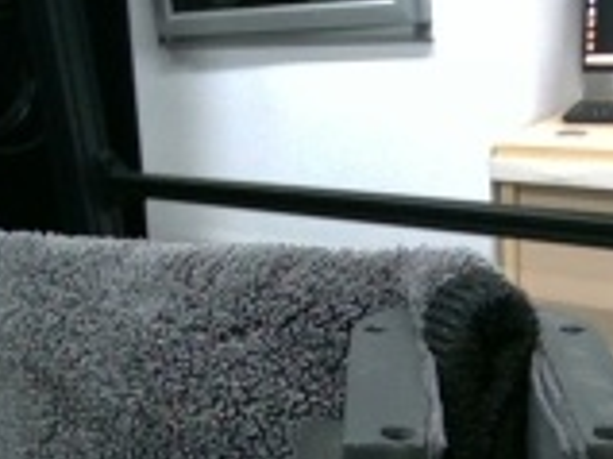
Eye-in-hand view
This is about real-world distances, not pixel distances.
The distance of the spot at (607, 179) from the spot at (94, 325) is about 1.28m.
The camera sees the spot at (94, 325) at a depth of 0.15m.
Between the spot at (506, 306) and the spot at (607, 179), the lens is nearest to the spot at (506, 306).
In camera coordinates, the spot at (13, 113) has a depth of 1.67m.
